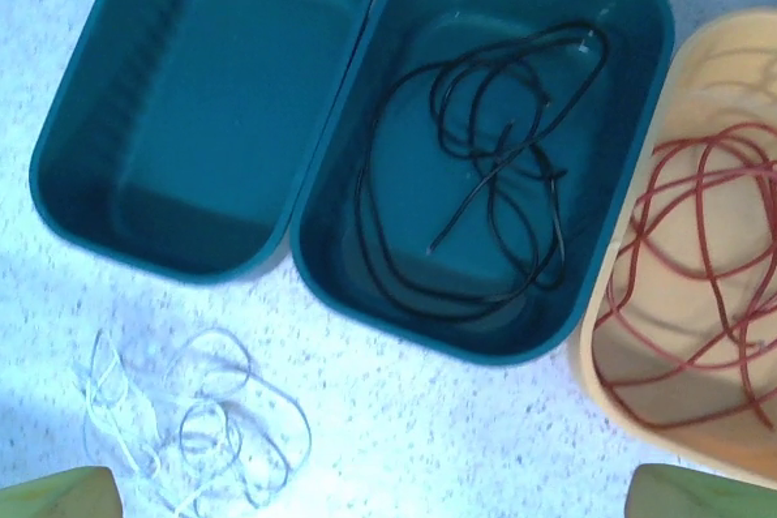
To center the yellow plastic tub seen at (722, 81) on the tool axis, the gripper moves 0.223m to the right and 0.056m up.
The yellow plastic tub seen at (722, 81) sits 0.362m from the gripper's fingertips.
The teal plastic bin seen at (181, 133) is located 0.337m from the end effector's fingertips.
